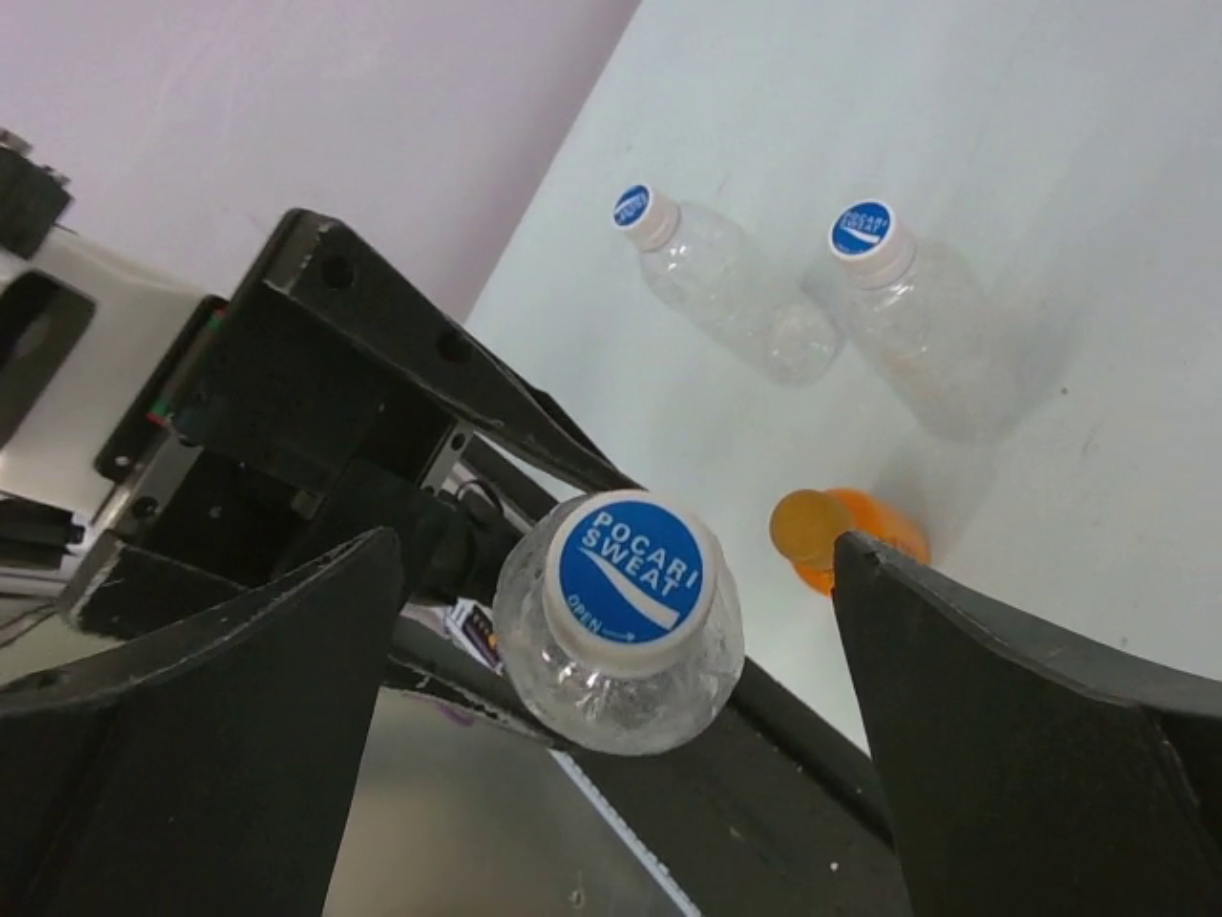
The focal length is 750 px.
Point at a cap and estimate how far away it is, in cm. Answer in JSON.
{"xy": [631, 568], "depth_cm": 12.6}
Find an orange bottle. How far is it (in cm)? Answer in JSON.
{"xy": [808, 524], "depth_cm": 38.8}
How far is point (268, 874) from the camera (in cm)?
9.4
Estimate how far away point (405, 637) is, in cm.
20.2
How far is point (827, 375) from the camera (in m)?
0.54
